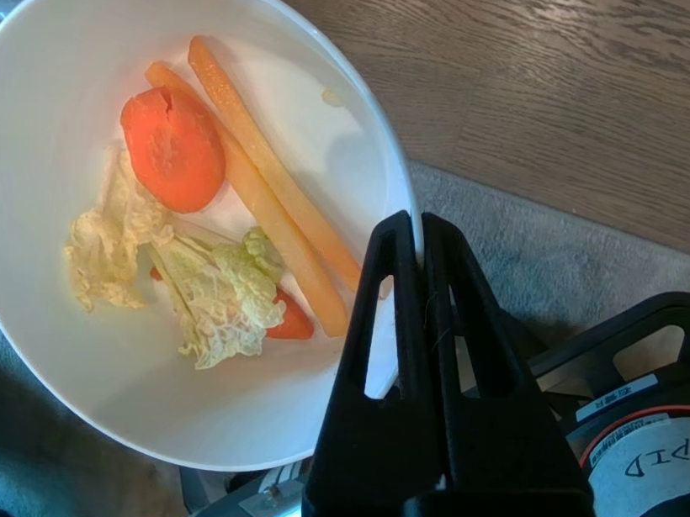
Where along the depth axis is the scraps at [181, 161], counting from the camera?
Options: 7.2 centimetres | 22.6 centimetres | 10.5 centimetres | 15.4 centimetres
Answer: 15.4 centimetres
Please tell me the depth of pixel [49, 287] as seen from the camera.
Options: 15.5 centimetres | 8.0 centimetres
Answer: 15.5 centimetres
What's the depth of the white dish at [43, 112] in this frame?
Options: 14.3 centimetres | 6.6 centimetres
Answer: 14.3 centimetres
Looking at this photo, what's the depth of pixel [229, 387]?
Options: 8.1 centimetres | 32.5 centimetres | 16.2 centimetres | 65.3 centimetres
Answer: 16.2 centimetres
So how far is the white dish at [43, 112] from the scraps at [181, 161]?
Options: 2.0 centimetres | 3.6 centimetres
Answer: 3.6 centimetres
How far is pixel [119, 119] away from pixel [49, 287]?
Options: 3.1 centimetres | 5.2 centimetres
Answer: 5.2 centimetres
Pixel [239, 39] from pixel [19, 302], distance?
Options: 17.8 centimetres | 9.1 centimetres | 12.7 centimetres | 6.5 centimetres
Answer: 9.1 centimetres
